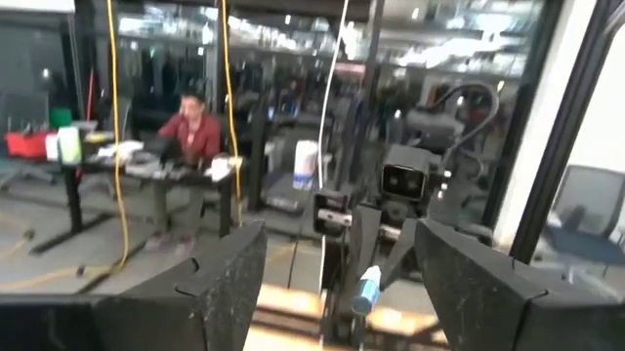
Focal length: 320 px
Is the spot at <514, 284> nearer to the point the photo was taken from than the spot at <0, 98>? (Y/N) Y
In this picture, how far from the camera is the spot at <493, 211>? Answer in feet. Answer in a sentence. The range from the camera to the spot at <493, 211> is 11.9 ft.
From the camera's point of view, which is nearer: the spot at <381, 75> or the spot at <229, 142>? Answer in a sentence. Measured from the camera, the closer of the spot at <381, 75> and the spot at <229, 142> is the spot at <229, 142>.
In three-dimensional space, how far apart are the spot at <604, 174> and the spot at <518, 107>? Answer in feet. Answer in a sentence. The segment joining the spot at <604, 174> and the spot at <518, 107> has a length of 3.5 ft.
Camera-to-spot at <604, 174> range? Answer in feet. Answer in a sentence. The distance from the camera to the spot at <604, 174> comes out to 8.5 ft.
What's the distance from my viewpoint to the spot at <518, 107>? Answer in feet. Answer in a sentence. Measured from the camera, the spot at <518, 107> is 10.9 ft away.
